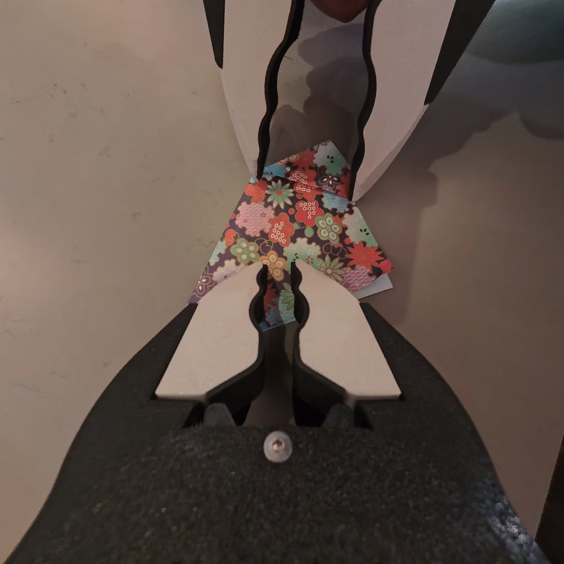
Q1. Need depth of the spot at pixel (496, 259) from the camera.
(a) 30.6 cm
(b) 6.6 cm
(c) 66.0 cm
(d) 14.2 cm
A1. d

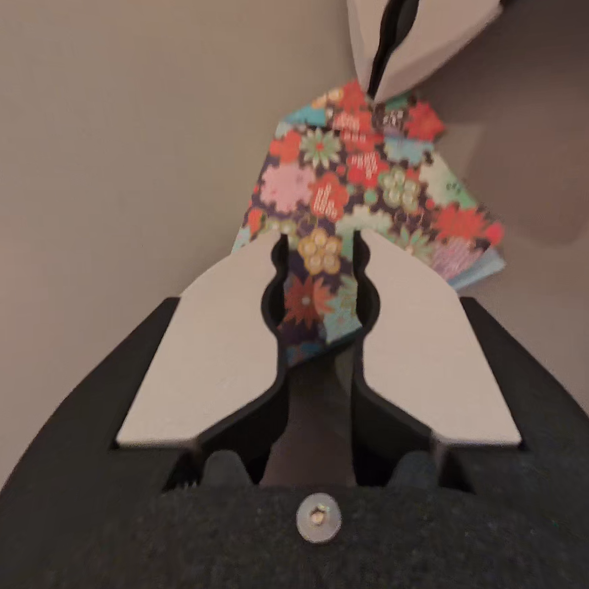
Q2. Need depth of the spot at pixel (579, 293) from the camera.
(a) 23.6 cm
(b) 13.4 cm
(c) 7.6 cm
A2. b

